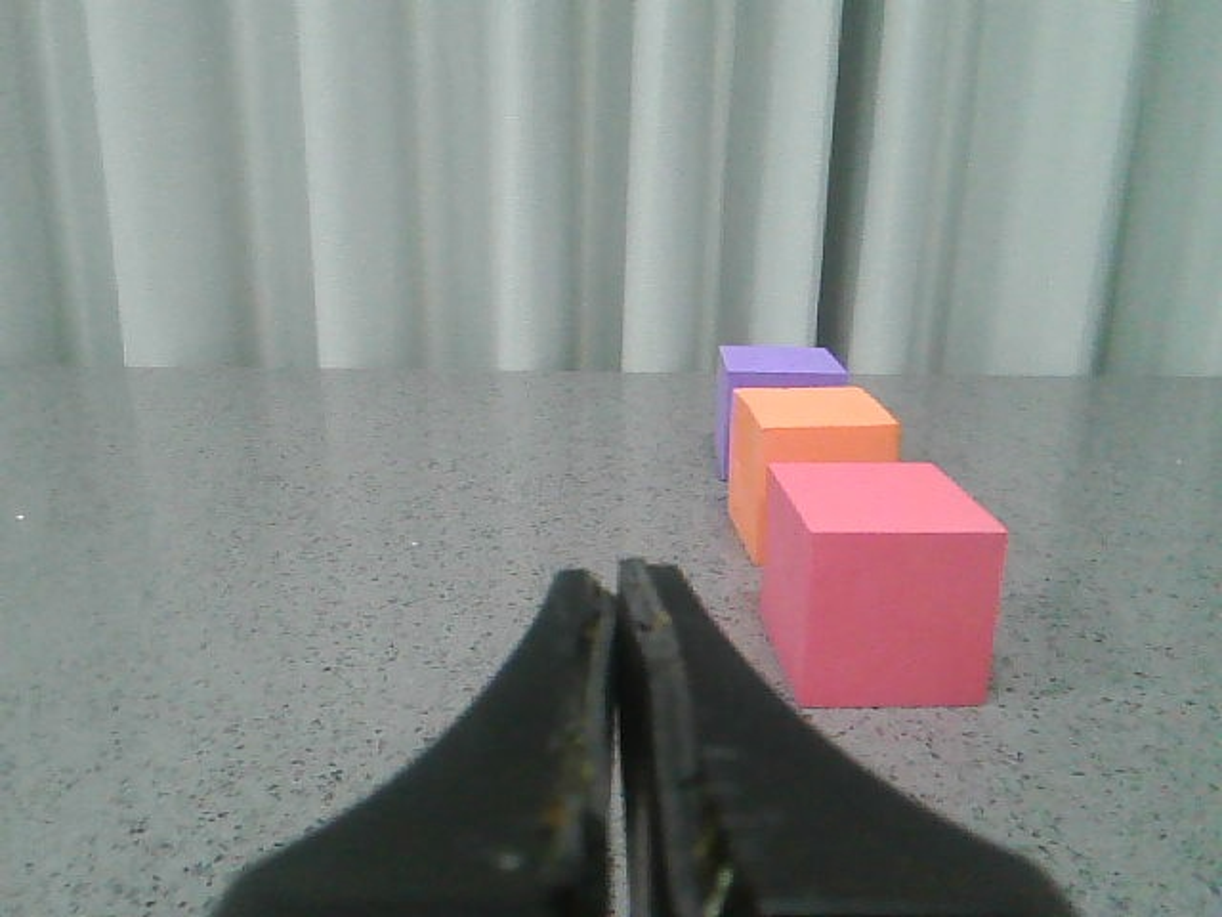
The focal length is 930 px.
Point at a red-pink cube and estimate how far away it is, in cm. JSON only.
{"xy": [881, 600], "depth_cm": 28.6}
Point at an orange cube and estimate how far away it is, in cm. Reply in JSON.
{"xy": [783, 425], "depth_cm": 37.9}
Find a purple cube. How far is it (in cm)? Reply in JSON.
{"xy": [745, 367], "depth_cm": 48.1}
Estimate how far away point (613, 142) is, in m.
0.691
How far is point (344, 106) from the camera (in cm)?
66.5
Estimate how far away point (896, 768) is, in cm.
26.8
